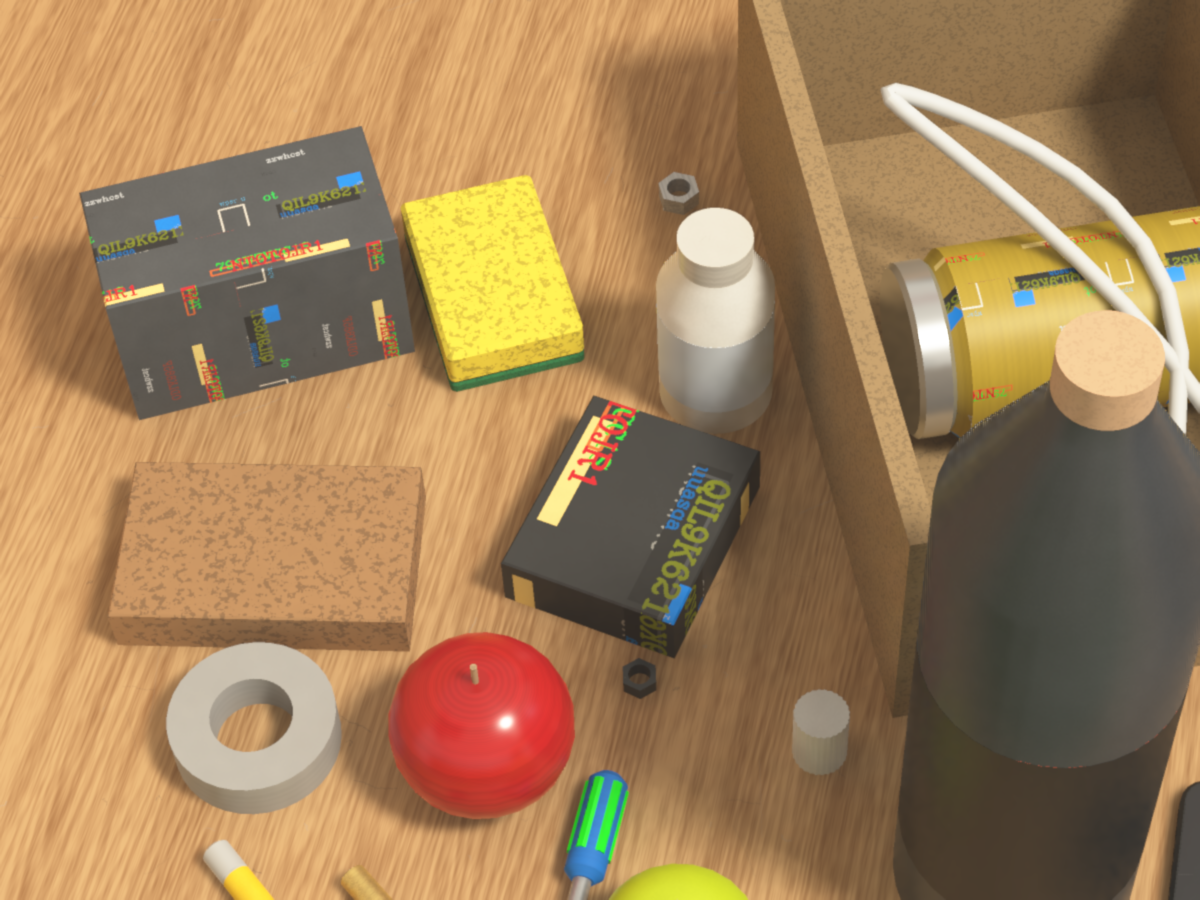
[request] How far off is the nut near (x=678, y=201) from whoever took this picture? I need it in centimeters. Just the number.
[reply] 118.0
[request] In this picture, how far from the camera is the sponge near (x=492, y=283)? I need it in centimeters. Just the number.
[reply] 113.6
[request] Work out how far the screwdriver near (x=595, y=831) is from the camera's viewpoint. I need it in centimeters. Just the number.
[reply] 99.4
